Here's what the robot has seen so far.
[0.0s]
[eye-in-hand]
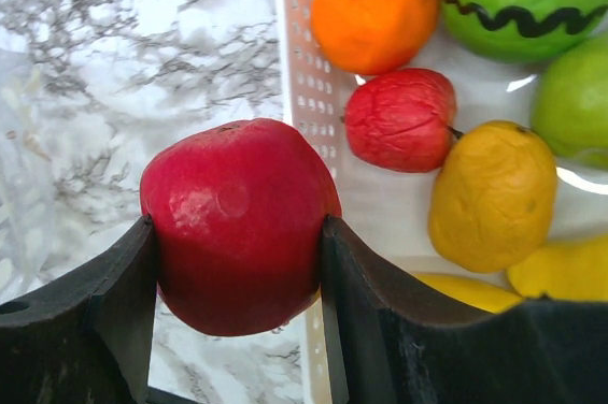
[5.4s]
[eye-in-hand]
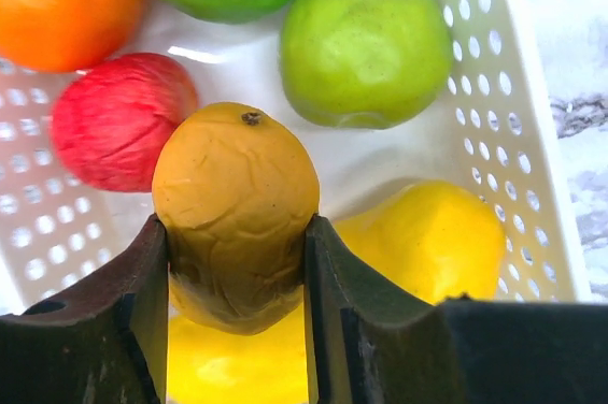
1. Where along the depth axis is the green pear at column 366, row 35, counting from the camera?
0.150 metres
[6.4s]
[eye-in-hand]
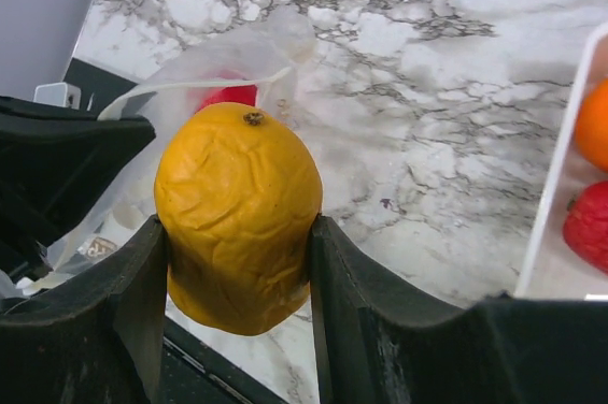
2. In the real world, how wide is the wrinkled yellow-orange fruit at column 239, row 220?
0.048 metres
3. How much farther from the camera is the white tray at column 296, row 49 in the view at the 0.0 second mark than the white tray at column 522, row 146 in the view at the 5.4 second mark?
0.104 metres
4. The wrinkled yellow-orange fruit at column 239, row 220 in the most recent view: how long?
0.073 metres
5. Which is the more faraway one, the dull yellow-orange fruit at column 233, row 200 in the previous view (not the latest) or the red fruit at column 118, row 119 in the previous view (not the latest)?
the red fruit
